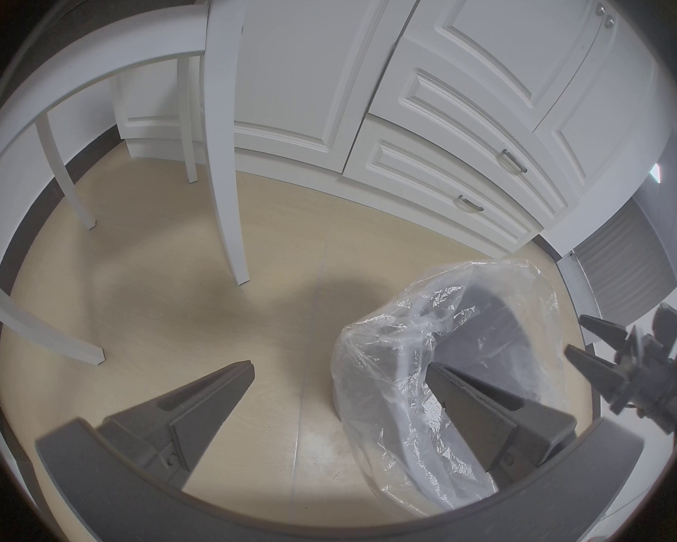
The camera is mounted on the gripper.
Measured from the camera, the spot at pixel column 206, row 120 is 0.109 meters away.
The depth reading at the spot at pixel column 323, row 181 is 0.527 meters.
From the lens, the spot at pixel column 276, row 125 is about 0.385 meters away.
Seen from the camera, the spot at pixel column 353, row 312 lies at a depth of 0.394 meters.
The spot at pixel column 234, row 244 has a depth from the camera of 0.252 meters.
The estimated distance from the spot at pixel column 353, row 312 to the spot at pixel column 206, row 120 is 0.379 meters.
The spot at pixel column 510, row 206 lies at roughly 0.474 meters from the camera.
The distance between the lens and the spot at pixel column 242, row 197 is 0.459 meters.
